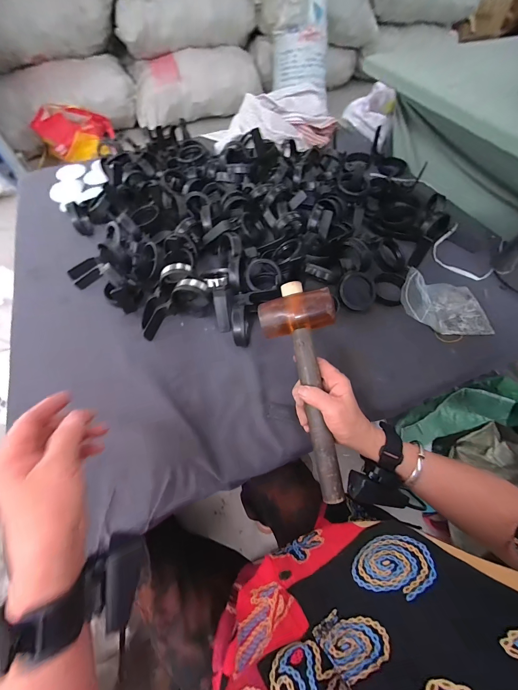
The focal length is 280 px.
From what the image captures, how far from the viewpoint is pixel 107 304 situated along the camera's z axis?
544mm

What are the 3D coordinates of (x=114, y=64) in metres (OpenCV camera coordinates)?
(-0.842, -1.636, 1.643)

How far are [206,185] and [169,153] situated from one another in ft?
0.822

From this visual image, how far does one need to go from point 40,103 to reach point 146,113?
1.885 feet

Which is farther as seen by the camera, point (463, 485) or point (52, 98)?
point (52, 98)

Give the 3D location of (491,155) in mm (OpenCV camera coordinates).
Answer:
(488, -397, 591)

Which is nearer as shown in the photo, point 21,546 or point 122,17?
point 21,546

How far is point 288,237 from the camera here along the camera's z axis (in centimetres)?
56.9

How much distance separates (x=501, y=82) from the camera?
39.17 inches

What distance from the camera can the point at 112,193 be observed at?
616 millimetres

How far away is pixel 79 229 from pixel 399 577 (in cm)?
78.4

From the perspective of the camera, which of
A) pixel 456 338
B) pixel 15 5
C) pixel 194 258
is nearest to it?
pixel 456 338

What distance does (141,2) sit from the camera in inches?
61.82

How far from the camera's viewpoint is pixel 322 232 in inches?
23.59

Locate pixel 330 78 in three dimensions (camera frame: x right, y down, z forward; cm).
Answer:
(51.8, -192.3, 203.4)

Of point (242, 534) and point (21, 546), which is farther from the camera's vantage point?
point (242, 534)

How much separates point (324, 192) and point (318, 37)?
1855 millimetres

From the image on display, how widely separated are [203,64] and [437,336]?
86.09 inches

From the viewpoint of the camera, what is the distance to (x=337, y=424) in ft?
1.169

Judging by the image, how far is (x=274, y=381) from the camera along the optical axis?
45.5 centimetres

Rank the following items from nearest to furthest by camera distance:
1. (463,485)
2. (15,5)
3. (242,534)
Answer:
1. (463,485)
2. (242,534)
3. (15,5)

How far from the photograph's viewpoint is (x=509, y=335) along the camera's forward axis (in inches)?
25.51

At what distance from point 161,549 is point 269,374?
0.968ft
